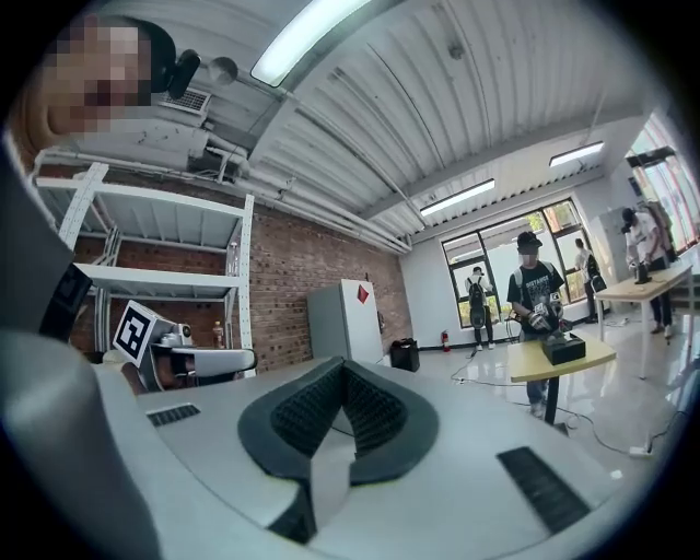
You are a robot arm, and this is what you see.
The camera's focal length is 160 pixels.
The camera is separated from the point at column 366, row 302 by 65.1in.
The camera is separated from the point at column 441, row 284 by 141.9in.
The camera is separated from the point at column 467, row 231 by 132.8in.
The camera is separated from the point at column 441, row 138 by 55.5in.
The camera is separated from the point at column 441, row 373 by 86.1in.
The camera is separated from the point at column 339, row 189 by 86.0in.
